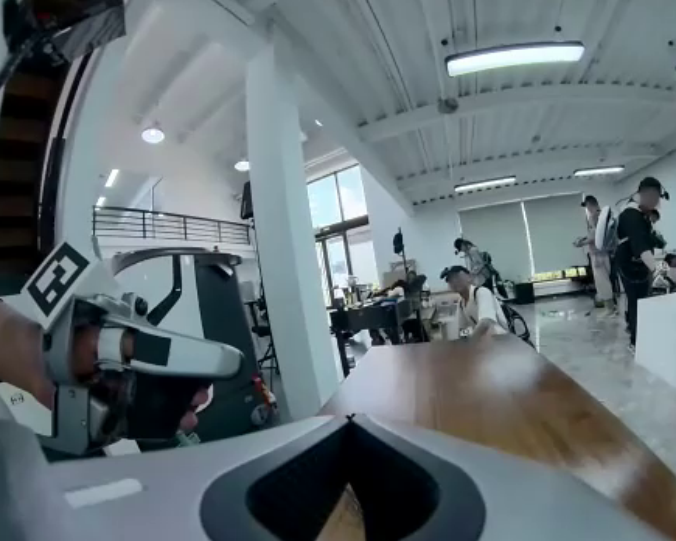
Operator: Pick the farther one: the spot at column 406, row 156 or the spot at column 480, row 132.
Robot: spot at column 406, row 156
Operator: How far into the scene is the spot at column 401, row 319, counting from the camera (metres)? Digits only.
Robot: 1.54
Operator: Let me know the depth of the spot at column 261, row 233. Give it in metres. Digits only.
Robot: 1.22
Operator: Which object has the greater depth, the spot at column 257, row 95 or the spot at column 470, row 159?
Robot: spot at column 470, row 159
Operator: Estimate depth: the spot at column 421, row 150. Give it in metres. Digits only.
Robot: 3.36
